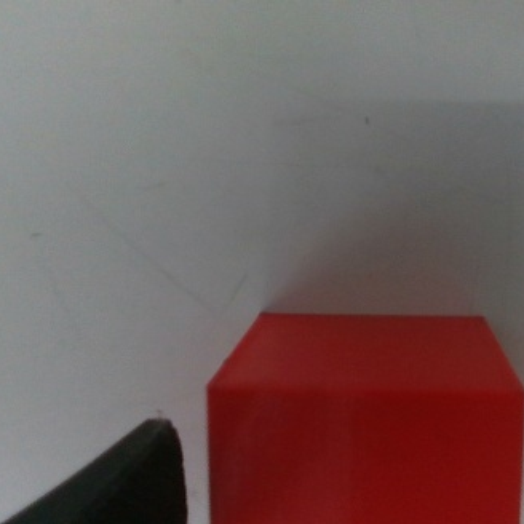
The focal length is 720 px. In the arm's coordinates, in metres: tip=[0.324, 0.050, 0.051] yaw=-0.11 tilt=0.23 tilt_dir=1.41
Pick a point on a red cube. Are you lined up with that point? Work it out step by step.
Red cube: at (366, 404)
Going straight down, the gripper lands at: (398, 486)
Offset right in the image ≈ -0.006 m
Offset up in the image ≈ 0.016 m
Image right, in the arm's axes = (cos(yaw), sin(yaw)) = (cos(-0.11), sin(-0.11)) = (0.994, -0.110)
Image up, in the arm's axes = (-sin(yaw), cos(yaw)) = (0.110, 0.994)
Move = offset right * image right + offset up * image up = -0.006 * (0.994, -0.110) + 0.016 * (0.110, 0.994) = (-0.004, 0.017) m
New position = tip + move = (0.324, 0.050) + (-0.004, 0.017) = (0.320, 0.067) m
Length of the move = sqrt((-0.004)^2 + 0.017^2) = 0.017 m
Lined up (within 0.02 m)? 0.017 < 0.02, so yes
